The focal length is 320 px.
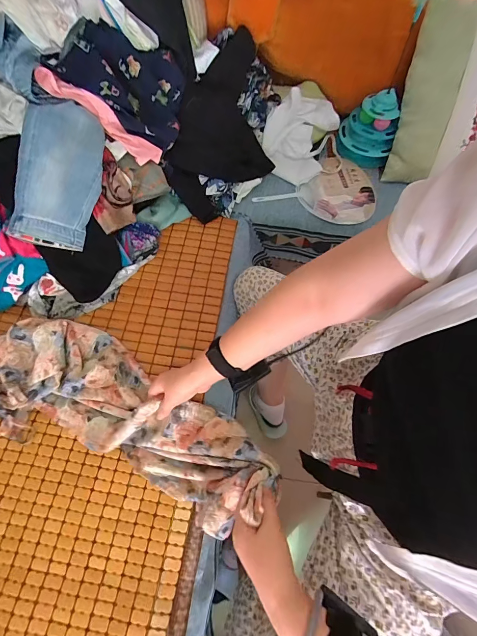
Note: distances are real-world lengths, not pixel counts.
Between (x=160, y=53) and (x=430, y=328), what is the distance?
2.858 ft

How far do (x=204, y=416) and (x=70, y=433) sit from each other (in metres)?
0.254

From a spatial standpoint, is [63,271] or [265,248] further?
[265,248]

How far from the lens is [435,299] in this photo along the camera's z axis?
249 millimetres

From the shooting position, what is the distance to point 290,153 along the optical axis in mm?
903

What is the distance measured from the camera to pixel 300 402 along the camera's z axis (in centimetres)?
97.7

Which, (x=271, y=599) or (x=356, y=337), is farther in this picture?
(x=356, y=337)

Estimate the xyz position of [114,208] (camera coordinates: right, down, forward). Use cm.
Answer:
(-25.1, -22.2, 64.4)

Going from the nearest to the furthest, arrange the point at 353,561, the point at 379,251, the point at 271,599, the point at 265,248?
the point at 379,251 → the point at 271,599 → the point at 353,561 → the point at 265,248

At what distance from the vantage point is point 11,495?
0.548 m

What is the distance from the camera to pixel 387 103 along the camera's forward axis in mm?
857

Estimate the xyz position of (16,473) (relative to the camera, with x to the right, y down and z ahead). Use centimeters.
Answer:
(-39.4, 27.5, 56.3)

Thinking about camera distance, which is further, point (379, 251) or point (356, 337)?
point (356, 337)

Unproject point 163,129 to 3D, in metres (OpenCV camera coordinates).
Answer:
(-0.172, -0.432, 0.729)

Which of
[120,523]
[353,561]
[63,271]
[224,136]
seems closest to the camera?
[353,561]

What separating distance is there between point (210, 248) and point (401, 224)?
1.851 ft

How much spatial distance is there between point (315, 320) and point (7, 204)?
2.035 ft

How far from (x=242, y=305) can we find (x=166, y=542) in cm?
46.0

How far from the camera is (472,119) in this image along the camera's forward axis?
802 millimetres

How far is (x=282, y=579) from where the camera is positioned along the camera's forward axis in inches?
13.55

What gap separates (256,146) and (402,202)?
695 mm

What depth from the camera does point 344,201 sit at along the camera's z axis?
86.8 cm

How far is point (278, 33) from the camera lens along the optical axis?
0.878 m
